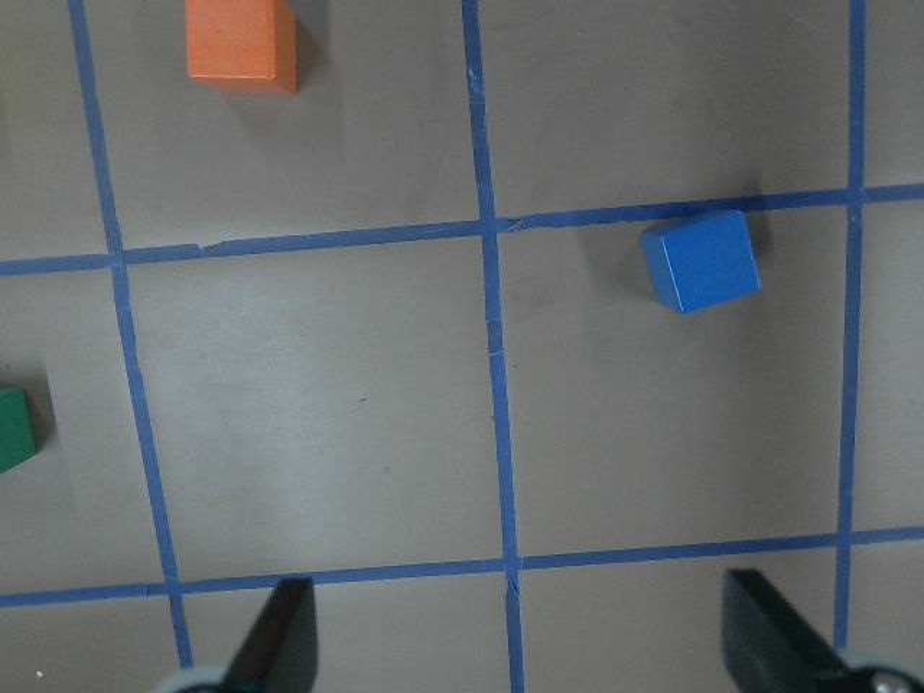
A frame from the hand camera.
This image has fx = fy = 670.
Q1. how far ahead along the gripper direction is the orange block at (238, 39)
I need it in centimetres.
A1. 23 cm

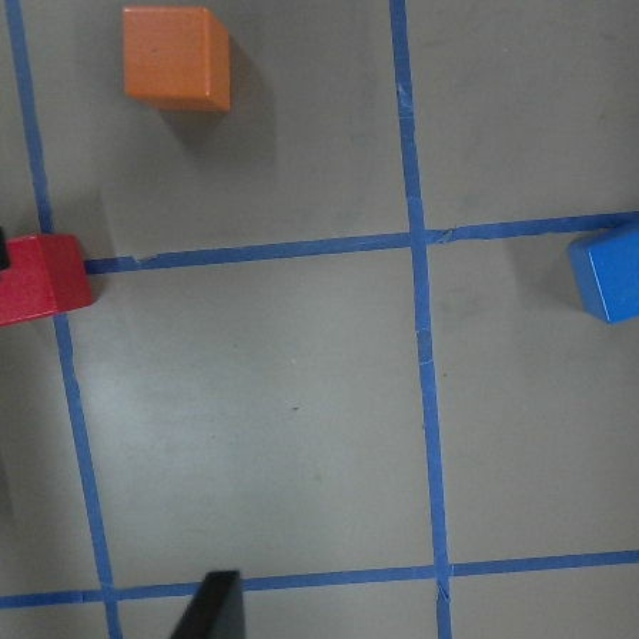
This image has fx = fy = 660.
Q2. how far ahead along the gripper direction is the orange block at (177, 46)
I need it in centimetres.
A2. 23 cm

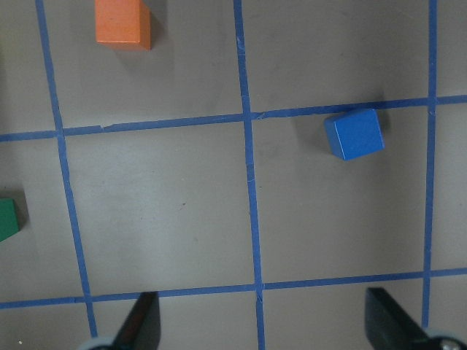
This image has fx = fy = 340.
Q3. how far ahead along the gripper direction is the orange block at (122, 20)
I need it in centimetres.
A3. 23 cm

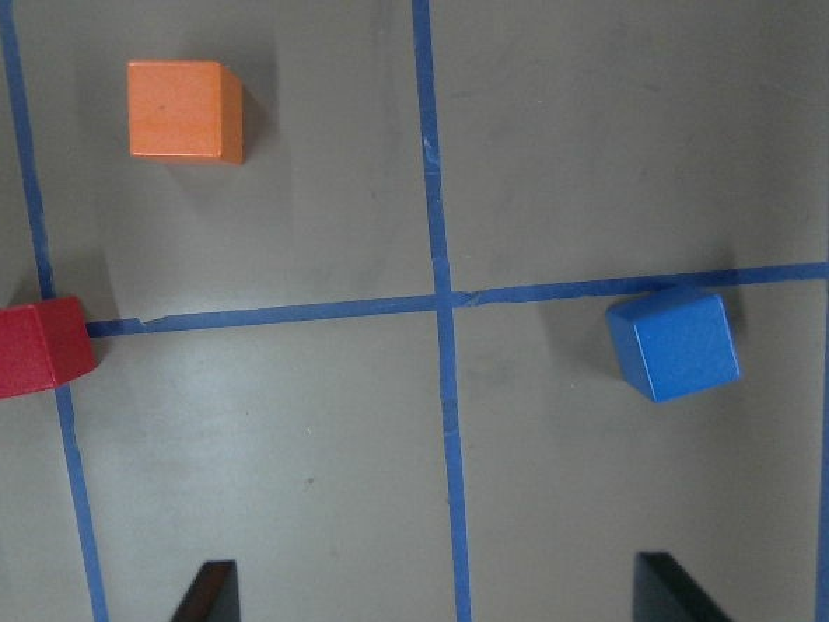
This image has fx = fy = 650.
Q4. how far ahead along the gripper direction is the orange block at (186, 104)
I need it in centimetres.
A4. 19 cm

